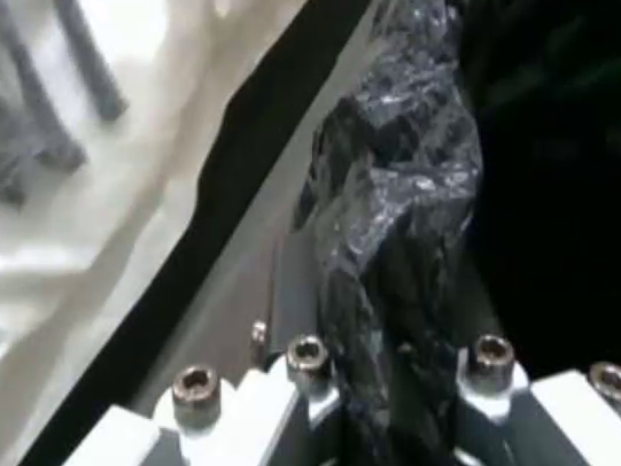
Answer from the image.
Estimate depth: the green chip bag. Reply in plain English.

I can't spot any green chip bag.

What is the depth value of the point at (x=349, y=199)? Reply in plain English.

The camera is separated from the point at (x=349, y=199) by 103 mm.

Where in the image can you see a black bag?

(x=403, y=192)

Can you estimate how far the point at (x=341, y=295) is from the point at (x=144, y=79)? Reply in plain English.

The Euclidean distance from the point at (x=144, y=79) to the point at (x=341, y=295) measures 256 mm.

